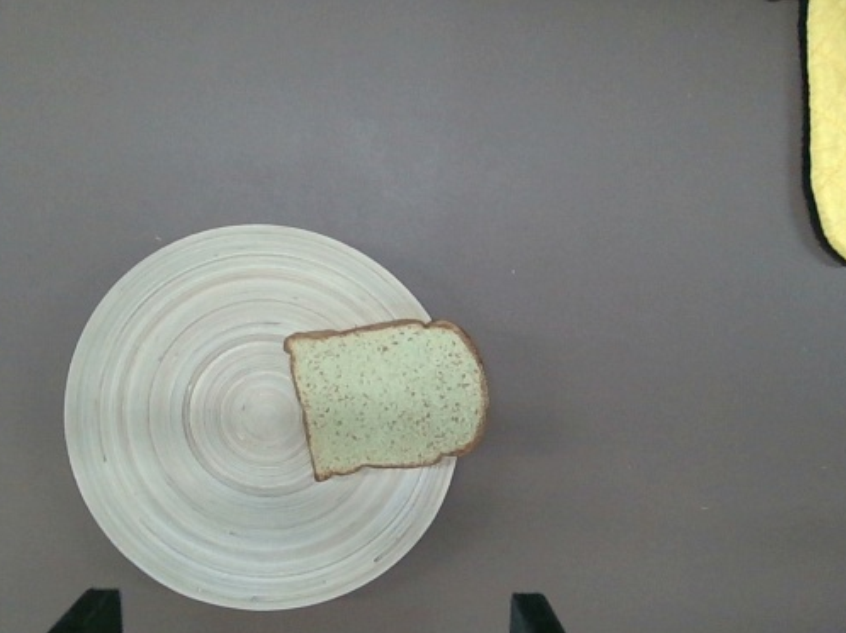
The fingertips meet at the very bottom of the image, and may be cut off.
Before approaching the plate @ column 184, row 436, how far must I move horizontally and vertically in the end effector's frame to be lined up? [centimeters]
Left 13.0 centimeters, down 3.3 centimeters
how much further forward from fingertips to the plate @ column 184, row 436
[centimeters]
35.7 centimeters
